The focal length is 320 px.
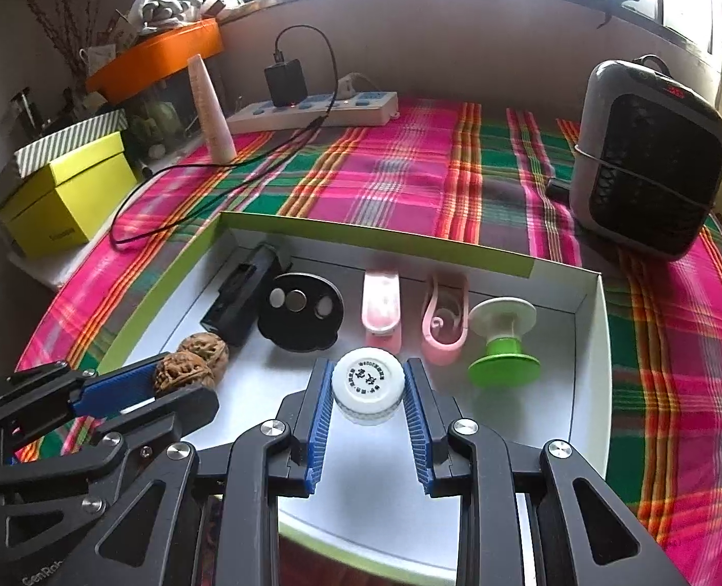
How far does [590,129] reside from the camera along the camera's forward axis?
142mm

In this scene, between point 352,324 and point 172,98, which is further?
point 172,98

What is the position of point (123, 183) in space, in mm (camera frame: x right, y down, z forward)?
(-363, -165, 358)

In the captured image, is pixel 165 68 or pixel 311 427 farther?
pixel 165 68

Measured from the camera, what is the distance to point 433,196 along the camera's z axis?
0.234 m

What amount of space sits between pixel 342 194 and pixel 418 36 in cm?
34.7

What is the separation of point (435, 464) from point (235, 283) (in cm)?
14.6

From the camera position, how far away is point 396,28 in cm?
35.8

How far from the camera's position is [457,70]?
38.2cm

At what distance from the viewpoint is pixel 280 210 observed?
249 millimetres

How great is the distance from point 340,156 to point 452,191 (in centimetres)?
12.3

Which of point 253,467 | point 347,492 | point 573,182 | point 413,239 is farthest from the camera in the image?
point 573,182

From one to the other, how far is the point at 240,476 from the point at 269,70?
0.455 meters

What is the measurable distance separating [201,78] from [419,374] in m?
0.365

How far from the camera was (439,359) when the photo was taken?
0.467ft

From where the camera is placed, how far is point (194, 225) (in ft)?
0.857

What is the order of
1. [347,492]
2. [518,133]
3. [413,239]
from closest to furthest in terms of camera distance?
1. [347,492]
2. [413,239]
3. [518,133]

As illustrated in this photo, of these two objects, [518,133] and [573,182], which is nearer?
[573,182]

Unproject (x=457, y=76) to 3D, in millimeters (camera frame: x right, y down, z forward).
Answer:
(150, -337, 389)

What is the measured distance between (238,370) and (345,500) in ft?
0.295

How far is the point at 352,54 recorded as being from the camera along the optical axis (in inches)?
16.09

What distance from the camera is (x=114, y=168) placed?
13.17 inches

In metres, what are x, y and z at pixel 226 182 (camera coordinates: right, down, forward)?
(-0.147, -0.120, 0.307)
